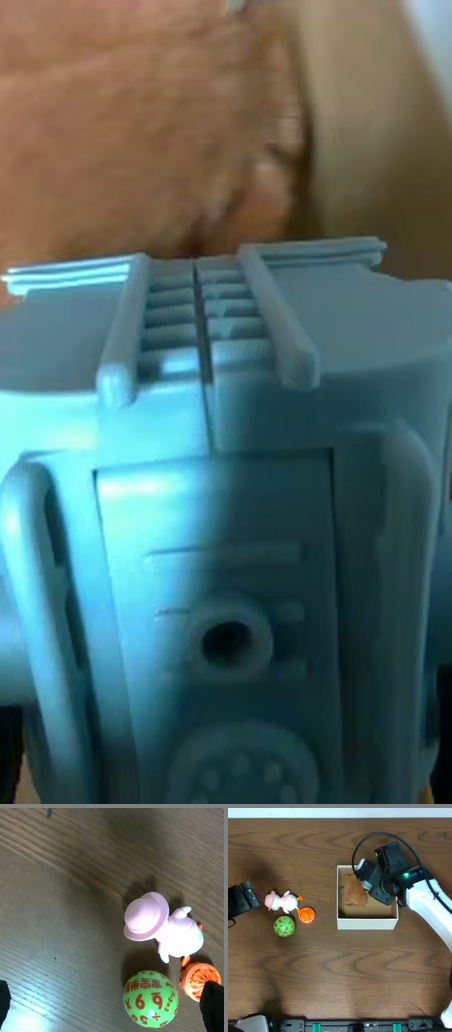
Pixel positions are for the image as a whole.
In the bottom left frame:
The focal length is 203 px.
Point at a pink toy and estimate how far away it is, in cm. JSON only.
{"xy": [162, 926], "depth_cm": 22.8}
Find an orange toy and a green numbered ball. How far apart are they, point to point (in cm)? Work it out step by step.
Orange toy: pixel (198, 979), depth: about 26.9 cm
Green numbered ball: pixel (150, 999), depth: about 22.0 cm
Offset across the image: about 7.7 cm
Depth offset = 26.9 - 22.0 = 4.9 cm
Total distance = sqrt(offset across the image^2 + depth offset^2) = sqrt(7.7^2 + 4.9^2) = 9.1 cm
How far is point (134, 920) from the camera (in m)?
0.234
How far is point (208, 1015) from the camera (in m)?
0.084
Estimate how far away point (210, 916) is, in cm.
30.1
